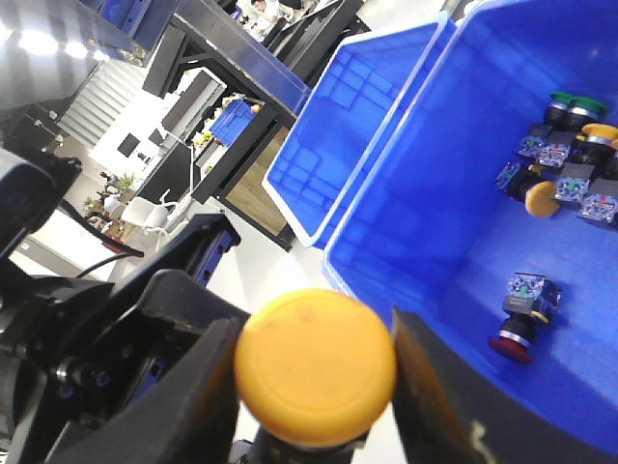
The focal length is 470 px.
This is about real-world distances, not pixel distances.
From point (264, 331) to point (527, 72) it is 52 centimetres.
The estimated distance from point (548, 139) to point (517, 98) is 8 centimetres.
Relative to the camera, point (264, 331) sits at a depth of 10 centimetres.
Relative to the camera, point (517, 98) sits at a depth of 54 centimetres.
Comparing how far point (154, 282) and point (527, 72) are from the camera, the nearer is point (154, 282).
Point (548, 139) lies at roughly 48 centimetres from the camera.
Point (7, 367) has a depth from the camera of 15 centimetres.
